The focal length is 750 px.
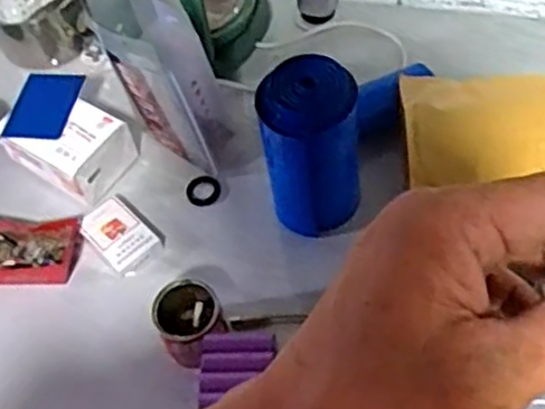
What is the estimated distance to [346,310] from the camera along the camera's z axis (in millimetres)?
234

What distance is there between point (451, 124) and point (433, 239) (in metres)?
0.61

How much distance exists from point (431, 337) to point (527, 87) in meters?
0.72

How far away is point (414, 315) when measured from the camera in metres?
0.23

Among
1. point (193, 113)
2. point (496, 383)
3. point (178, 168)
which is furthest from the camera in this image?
point (178, 168)

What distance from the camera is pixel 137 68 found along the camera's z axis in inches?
30.95

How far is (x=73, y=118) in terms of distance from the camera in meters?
0.85

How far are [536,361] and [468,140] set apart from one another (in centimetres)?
62.5

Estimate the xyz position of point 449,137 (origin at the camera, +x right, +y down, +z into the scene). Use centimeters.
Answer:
(19.5, -7.4, 81.9)

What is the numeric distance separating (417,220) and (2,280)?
0.68m

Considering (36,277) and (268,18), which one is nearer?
(36,277)

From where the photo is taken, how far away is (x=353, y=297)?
0.24 meters

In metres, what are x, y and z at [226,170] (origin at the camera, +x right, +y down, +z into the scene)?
(-0.053, -0.039, 0.873)

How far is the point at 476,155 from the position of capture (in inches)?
32.21

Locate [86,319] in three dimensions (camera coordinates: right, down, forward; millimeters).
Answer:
(-198, 123, 814)

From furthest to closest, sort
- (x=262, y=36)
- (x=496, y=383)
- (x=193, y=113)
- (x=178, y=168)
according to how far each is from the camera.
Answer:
(x=262, y=36) > (x=178, y=168) > (x=193, y=113) > (x=496, y=383)

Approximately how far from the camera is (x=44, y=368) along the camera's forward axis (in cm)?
80.4

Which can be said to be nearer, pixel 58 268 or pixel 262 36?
pixel 58 268

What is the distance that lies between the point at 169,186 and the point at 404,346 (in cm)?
68.7

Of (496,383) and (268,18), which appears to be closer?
(496,383)

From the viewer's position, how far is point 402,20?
38.96 inches

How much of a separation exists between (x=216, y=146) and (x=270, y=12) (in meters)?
0.26

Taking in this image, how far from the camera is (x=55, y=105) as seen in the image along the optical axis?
86.0 cm
